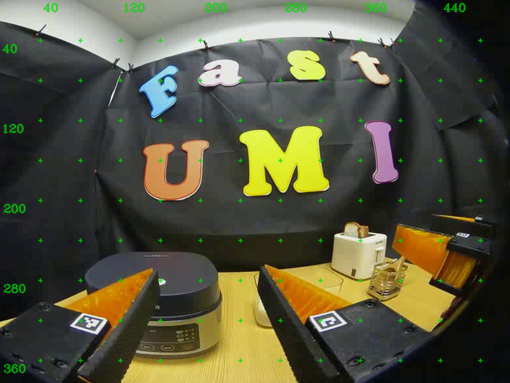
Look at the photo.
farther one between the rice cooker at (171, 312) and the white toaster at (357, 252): white toaster
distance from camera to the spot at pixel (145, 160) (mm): 807
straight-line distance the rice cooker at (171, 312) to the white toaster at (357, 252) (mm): 578
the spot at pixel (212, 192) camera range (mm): 769
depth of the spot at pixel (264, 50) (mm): 823
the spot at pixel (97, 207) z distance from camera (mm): 751
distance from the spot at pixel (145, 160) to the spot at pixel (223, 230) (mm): 492
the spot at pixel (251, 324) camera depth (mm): 356
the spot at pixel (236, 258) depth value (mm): 753
